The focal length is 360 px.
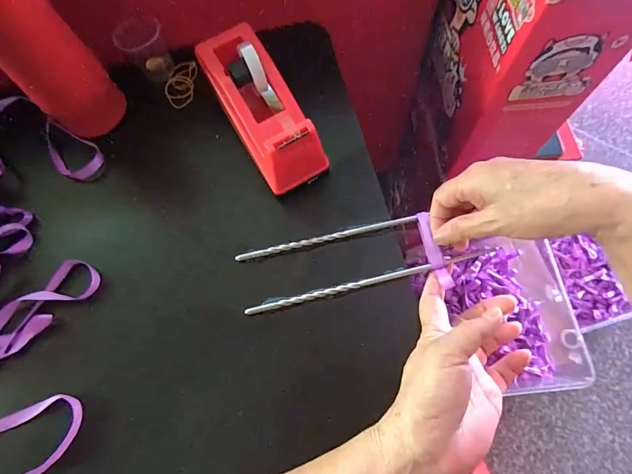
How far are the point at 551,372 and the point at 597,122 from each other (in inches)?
42.36

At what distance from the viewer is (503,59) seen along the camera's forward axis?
13.24 inches

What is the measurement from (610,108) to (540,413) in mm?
1116

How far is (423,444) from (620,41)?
1.175 feet

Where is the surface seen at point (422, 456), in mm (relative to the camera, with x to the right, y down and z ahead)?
(65, 133, 220)

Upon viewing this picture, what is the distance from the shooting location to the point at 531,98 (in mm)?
368

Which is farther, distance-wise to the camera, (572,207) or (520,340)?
(520,340)

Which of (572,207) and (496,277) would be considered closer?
(572,207)

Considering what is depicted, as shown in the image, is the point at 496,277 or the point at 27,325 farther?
the point at 496,277

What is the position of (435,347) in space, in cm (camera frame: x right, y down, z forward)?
(8.1, 7.4, 24.5)

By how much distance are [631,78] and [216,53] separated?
1683 millimetres

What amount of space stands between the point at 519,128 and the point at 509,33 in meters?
0.12

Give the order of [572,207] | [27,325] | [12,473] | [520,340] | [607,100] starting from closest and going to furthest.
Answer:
[572,207] → [12,473] → [27,325] → [520,340] → [607,100]

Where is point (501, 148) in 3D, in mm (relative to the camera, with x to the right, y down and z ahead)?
(219, -104, 426)

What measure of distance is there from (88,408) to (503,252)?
1004mm

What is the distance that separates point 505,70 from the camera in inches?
13.34

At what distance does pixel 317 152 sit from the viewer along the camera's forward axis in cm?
32.0

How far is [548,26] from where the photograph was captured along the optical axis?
285 millimetres

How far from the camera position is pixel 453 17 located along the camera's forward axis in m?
0.44

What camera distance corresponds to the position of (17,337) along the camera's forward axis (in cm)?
31.5

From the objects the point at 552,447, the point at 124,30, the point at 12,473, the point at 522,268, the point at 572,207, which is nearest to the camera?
the point at 572,207

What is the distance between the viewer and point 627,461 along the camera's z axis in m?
0.91

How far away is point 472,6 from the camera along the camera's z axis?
393mm
